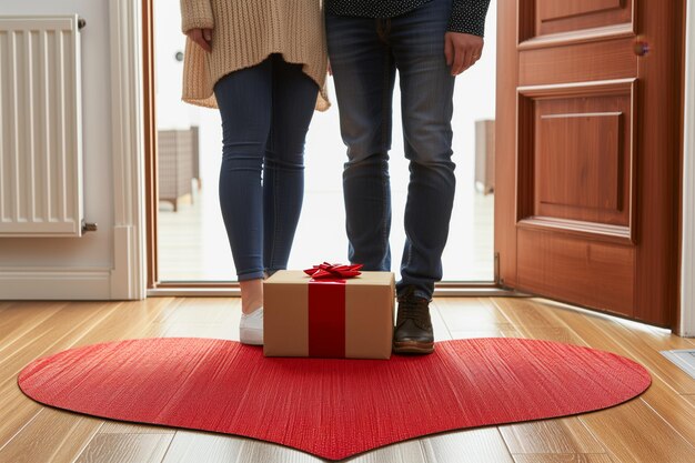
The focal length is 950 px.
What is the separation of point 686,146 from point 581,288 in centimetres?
49

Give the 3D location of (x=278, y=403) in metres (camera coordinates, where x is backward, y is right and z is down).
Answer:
(-1.58, -0.12, 0.29)

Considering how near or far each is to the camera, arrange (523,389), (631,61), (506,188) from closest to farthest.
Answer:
1. (523,389)
2. (631,61)
3. (506,188)

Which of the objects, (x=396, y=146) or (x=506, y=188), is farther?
(x=396, y=146)

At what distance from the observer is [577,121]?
98.0 inches

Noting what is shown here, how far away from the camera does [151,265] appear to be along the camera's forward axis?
2807 mm

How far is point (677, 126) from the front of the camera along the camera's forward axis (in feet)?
7.28

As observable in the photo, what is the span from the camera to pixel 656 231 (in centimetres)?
226

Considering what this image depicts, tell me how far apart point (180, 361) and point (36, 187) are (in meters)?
1.03

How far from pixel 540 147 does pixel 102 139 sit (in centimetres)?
124

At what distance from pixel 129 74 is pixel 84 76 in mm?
134

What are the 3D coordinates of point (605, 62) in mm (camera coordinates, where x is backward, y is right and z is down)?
(-2377, 649, -424)

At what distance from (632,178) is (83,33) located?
5.11ft

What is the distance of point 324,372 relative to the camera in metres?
1.80

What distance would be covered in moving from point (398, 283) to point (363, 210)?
18cm

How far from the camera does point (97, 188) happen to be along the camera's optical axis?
274 centimetres

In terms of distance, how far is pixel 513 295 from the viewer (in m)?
2.74

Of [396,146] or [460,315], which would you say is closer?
[460,315]

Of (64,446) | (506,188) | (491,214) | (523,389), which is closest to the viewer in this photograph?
(64,446)

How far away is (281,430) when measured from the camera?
144 centimetres

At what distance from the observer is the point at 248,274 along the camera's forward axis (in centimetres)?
204

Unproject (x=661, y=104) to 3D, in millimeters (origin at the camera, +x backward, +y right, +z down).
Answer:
(-2234, 741, -299)

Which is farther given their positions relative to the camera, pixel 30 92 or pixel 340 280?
pixel 30 92
